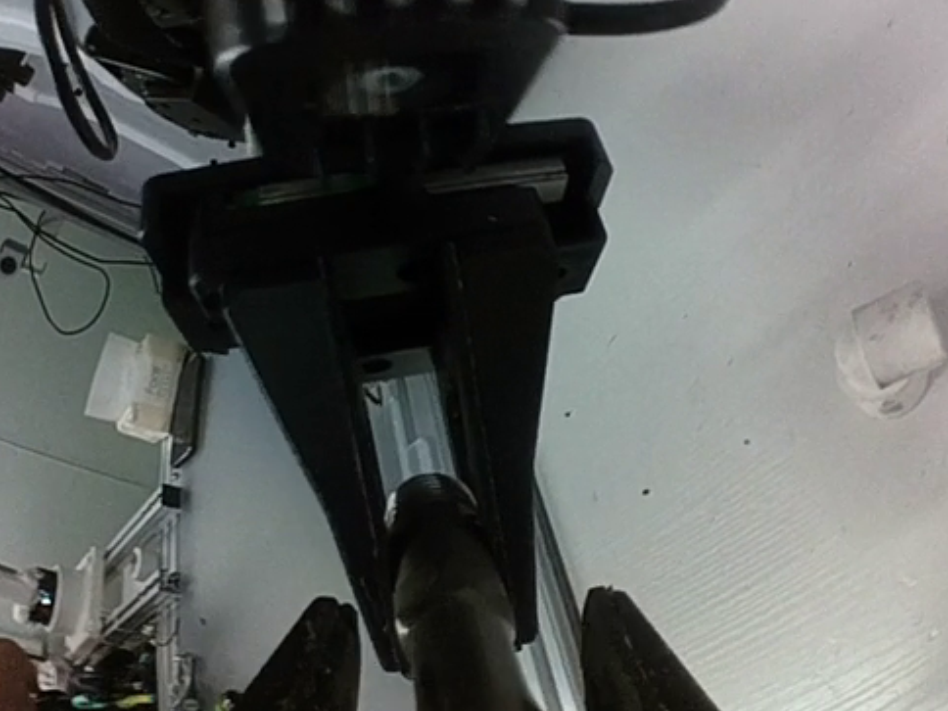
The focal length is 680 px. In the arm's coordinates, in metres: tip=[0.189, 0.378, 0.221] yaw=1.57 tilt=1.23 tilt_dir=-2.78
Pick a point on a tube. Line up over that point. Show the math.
Tube: at (451, 602)
Where the gripper would land: (502, 626)
Error right in the picture ≈ -0.010 m
Error up in the picture ≈ 0.005 m
Picture right, in the arm's axes = (cos(yaw), sin(yaw)) = (cos(1.57), sin(1.57)) = (0.001, 1.000)
Picture up, in the arm's axes = (-sin(yaw), cos(yaw)) = (-1.000, 0.001)
Move = error right × picture right + error up × picture up = -0.010 × (0.001, 1.000) + 0.005 × (-1.000, 0.001) = (-0.005, -0.010) m
Goal = tip + move = (0.189, 0.378) + (-0.005, -0.010) = (0.184, 0.368) m
Distance to move = √((-0.005)² + (-0.010)²) = 0.011 m
Lined up already (within 0.02 m)? 0.011 < 0.02, so yes
